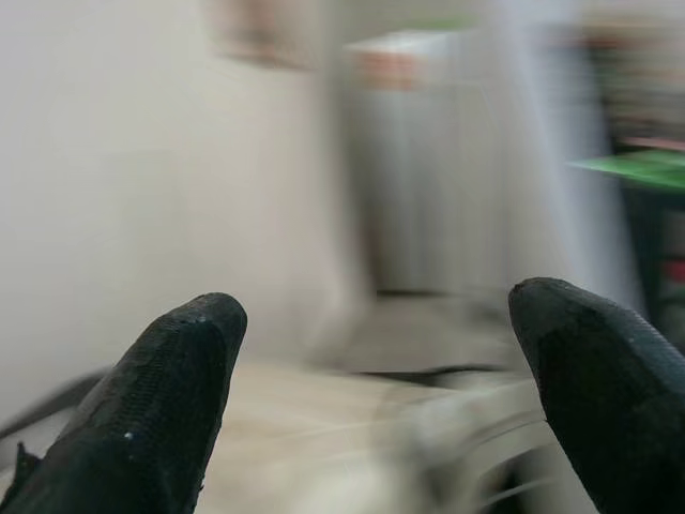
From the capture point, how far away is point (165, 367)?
0.224ft

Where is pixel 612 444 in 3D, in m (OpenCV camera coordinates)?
(0.040, 0.029, 0.066)

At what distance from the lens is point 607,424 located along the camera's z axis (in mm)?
67

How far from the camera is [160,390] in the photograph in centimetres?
6.5

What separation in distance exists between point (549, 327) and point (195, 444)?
6.7cm

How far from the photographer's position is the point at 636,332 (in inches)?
2.69

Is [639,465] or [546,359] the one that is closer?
[639,465]

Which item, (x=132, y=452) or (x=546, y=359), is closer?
(x=132, y=452)

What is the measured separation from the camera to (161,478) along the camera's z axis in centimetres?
6.2

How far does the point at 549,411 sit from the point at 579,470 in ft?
0.037

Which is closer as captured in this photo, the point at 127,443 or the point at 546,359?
the point at 127,443

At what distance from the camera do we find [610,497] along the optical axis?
66mm

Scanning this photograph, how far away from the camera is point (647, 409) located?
0.199ft

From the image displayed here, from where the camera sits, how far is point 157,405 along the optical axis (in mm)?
63

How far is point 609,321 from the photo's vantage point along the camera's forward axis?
0.233 ft

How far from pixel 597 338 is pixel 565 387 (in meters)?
0.011

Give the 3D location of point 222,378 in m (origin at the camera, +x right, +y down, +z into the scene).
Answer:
(-0.024, 0.024, 0.083)

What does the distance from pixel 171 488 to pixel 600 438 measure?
6.6 cm

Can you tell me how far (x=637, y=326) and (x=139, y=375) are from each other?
0.079 m

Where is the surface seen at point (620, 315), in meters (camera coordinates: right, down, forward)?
(0.046, 0.010, 0.072)

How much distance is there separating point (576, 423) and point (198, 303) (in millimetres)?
74
